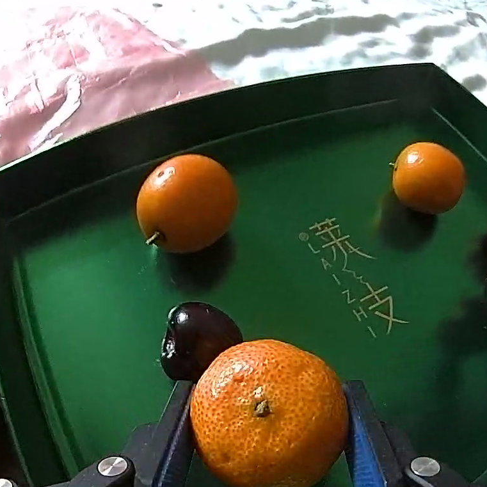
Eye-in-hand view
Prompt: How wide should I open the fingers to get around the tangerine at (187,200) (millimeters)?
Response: 40 mm

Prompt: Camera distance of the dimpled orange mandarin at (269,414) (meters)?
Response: 0.091 m

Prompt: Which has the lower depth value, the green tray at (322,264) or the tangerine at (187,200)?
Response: the tangerine

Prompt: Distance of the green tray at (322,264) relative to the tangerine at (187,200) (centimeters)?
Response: 6.6 cm

